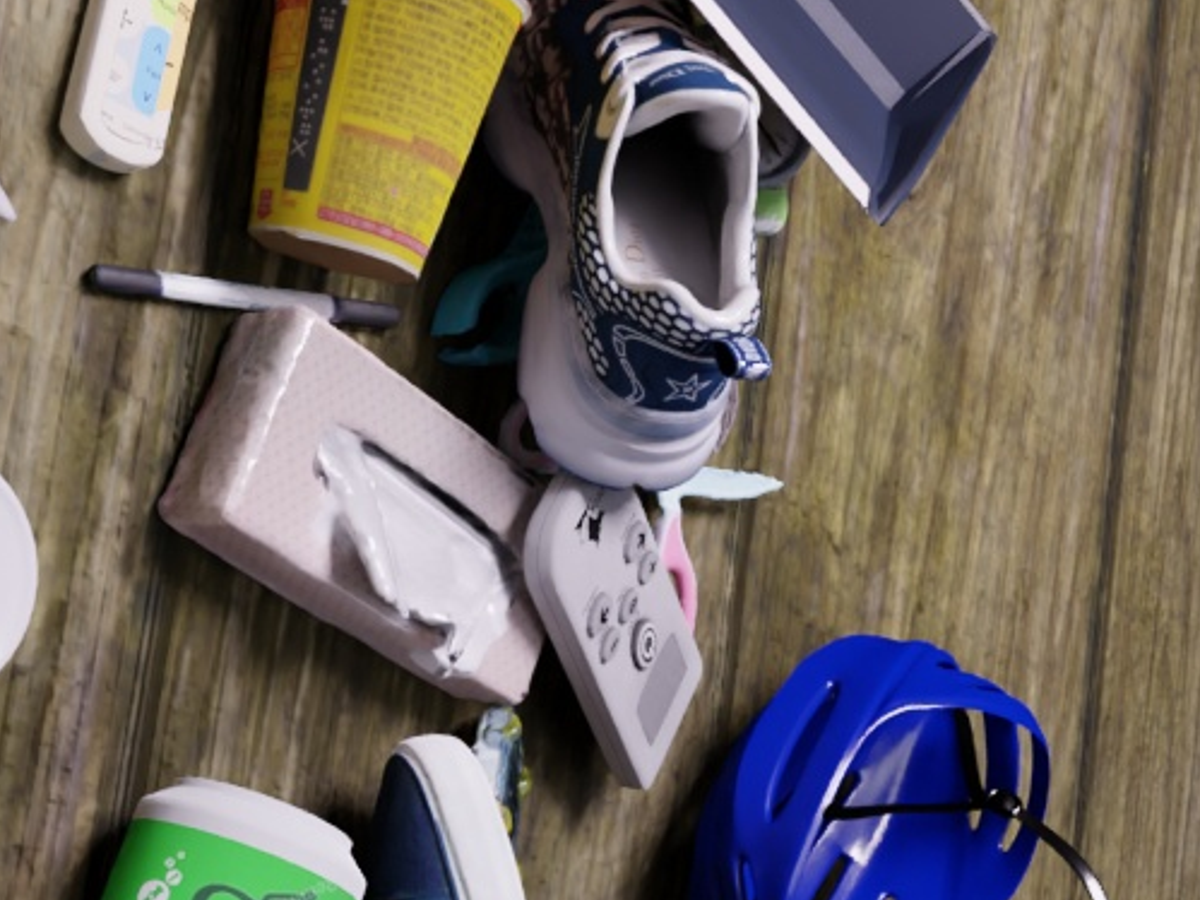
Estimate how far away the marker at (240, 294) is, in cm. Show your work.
Edges: (84, 276), (401, 320)
True size across the view ≈ 12.3 cm
Apparent size = sqrt((401 - 84)^2 + (320 - 276)^2) = 320 px
Focal length ≈ 2210 px
Distance from the camera = focal length * true size / apparent size = 2210 * 12.3 / 320 = 84.9 cm
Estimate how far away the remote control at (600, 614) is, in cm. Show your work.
Edges: (548, 480), (667, 756)
True size across the view ≈ 12.7 cm
Apparent size = sqrt((667 - 548)^2 + (756 - 480)^2) = 301 px
Distance from the camera = focal length * true size / apparent size = 2210 * 12.7 / 301 = 93.2 cm
